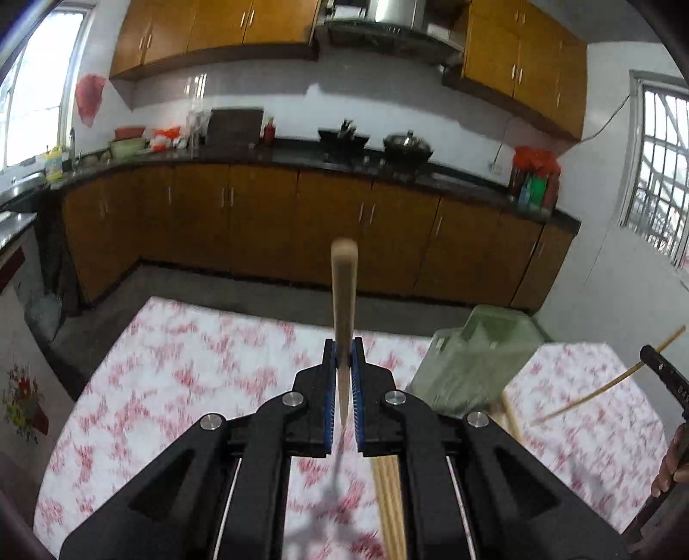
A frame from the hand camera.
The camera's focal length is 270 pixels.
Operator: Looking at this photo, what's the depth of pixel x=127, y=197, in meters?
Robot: About 1.23 meters.
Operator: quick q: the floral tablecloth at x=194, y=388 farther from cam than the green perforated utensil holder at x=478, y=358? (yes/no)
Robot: Yes.
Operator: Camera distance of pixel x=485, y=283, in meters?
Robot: About 1.61 meters.
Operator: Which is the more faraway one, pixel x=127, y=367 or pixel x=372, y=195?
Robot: Pixel x=372, y=195.
